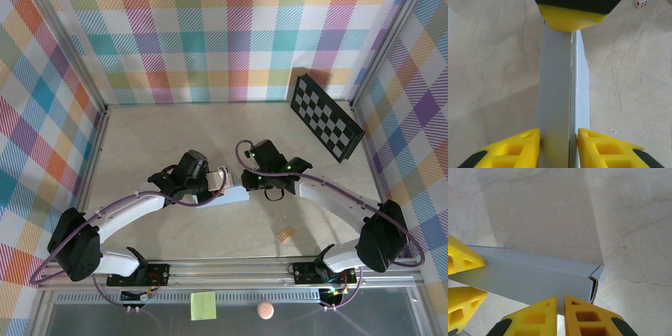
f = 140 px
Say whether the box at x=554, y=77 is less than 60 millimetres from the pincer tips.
Yes.
